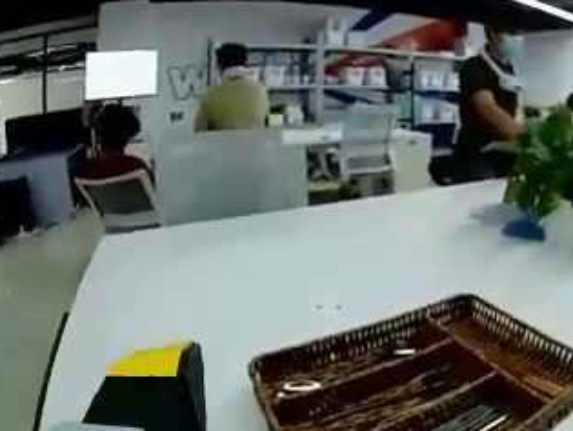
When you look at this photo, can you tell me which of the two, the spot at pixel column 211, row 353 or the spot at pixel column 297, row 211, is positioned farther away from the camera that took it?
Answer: Seen from the camera, of the spot at pixel column 211, row 353 and the spot at pixel column 297, row 211 the further one is the spot at pixel column 297, row 211.
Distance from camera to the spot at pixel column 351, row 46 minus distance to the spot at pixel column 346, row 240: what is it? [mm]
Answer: The difference in camera distance, the spot at pixel column 351, row 46 minus the spot at pixel column 346, row 240, is 4449 mm.
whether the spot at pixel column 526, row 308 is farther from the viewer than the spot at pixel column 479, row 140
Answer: no
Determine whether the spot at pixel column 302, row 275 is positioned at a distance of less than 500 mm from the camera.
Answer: no
